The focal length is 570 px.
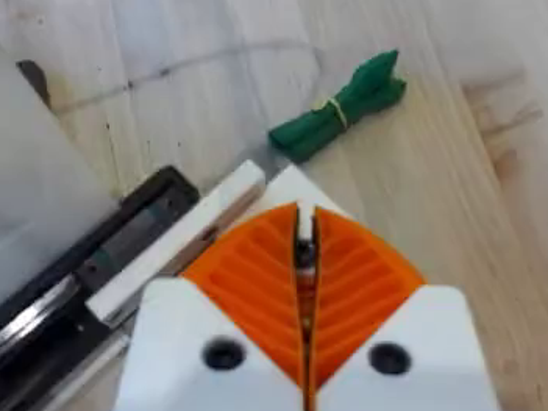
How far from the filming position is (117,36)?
1.450 feet

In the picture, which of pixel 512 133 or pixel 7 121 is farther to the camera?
pixel 512 133

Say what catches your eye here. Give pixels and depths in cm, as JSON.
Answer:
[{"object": "white block", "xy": [194, 228], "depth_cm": 18.6}, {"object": "rail", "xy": [21, 332], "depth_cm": 17.6}]

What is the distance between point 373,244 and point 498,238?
24.6 centimetres

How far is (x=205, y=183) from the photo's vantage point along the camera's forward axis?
0.399 metres

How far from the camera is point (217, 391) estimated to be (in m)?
0.107

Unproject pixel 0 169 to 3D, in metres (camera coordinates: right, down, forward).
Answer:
(-0.076, -0.010, 0.162)

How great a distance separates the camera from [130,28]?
0.443 metres

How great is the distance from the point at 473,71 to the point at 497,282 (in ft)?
0.493

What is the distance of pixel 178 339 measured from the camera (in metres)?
0.119

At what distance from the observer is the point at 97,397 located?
1.194ft

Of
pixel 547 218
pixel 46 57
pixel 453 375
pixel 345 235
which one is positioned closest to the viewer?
pixel 453 375

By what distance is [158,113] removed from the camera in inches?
16.51

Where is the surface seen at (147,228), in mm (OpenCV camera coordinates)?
(-41, 8, 185)

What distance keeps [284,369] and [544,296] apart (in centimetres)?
29.1

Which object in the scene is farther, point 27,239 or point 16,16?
point 16,16

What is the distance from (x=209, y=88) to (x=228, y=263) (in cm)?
29.7

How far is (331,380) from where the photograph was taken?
11.1cm
